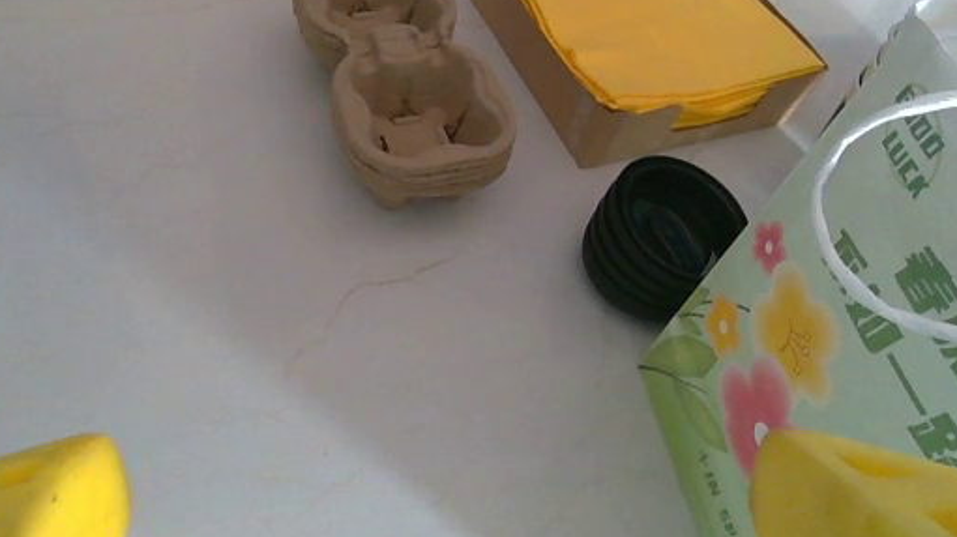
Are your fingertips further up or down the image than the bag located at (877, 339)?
down
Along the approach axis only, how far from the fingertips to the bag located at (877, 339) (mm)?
142
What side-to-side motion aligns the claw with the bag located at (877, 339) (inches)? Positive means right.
+6.2
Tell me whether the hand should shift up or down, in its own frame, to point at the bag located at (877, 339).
down
